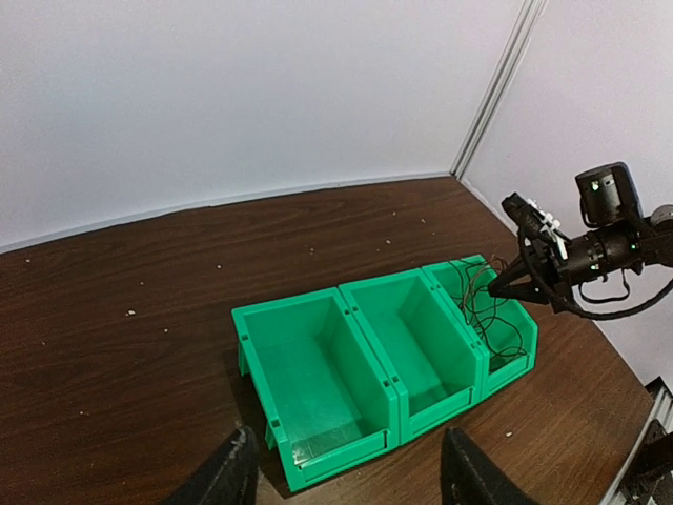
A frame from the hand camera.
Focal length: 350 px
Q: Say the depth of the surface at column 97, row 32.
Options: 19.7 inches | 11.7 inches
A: 11.7 inches
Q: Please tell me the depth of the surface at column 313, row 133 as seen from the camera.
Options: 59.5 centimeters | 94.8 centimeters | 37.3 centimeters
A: 59.5 centimeters
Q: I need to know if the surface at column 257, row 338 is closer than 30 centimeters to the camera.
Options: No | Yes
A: No
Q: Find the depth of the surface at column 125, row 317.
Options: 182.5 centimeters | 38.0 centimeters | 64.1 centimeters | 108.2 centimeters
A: 38.0 centimeters
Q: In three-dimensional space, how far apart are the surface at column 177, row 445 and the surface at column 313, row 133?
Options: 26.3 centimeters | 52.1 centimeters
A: 52.1 centimeters
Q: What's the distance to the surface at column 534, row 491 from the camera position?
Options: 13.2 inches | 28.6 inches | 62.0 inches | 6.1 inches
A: 13.2 inches
